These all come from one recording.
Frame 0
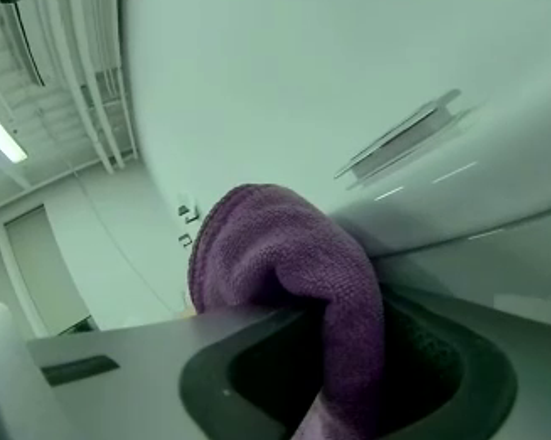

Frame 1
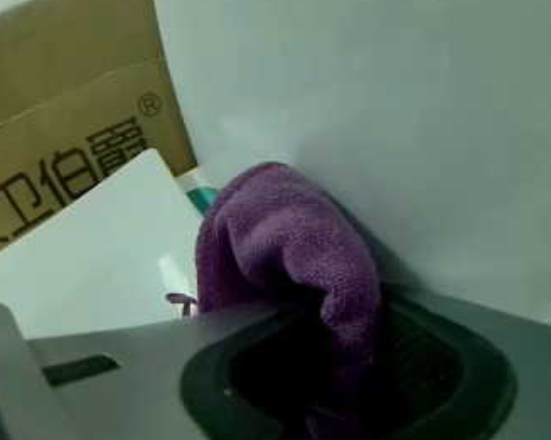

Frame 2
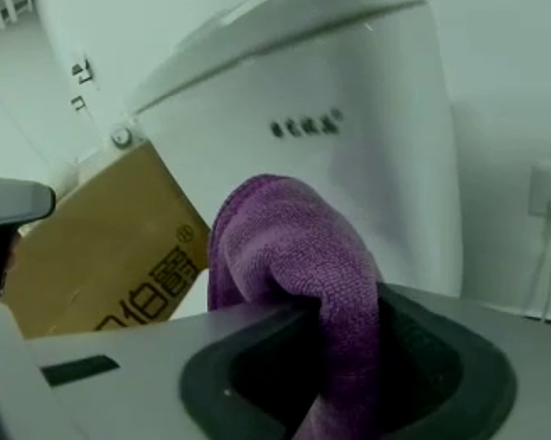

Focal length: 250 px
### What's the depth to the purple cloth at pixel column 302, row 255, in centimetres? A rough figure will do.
9

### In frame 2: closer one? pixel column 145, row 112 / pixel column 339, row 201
pixel column 339, row 201

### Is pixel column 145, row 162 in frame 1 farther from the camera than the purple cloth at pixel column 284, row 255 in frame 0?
yes

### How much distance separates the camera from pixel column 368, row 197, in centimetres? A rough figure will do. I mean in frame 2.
14

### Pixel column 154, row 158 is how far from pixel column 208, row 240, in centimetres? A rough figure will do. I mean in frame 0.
267

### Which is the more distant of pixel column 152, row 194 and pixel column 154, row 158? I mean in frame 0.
pixel column 152, row 194

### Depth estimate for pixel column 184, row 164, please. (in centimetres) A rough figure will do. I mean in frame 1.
43

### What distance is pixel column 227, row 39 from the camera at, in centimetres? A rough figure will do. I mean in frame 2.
12

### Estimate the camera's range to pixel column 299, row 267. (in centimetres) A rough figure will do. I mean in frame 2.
9

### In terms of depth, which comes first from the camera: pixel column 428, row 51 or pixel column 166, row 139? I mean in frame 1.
pixel column 428, row 51

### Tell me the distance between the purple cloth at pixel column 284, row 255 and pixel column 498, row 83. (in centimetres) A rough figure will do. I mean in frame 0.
26

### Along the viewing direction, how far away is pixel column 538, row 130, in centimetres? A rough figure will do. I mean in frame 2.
17

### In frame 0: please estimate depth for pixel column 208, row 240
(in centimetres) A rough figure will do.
12

